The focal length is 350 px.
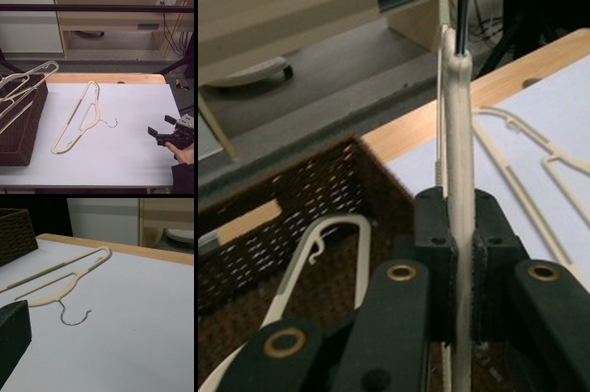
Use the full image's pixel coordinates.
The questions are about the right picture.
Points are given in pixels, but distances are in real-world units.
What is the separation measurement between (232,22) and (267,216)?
106.4cm

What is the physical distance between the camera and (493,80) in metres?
0.613

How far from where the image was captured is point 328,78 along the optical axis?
1.821m

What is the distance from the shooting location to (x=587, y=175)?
0.424 metres

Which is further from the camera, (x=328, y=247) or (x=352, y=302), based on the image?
(x=328, y=247)

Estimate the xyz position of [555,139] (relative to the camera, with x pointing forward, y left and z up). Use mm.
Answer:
(473, -222, 78)

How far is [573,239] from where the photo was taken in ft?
1.208

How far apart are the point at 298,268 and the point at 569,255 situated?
27.9 centimetres

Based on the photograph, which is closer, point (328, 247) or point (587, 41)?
point (328, 247)

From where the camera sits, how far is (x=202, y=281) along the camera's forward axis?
0.339m

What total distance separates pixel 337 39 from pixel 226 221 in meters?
2.030

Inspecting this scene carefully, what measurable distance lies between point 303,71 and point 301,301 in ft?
5.792

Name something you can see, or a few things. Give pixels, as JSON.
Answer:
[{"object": "white hanger", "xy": [294, 266]}, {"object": "held hanger", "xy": [459, 164]}]

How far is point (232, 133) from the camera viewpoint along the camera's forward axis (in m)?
1.594

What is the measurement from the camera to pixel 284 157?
145.3cm

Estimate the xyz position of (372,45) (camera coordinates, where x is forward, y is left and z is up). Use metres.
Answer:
(2.015, 0.122, 0.861)

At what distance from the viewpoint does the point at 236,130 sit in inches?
63.42

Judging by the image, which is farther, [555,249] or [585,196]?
[585,196]
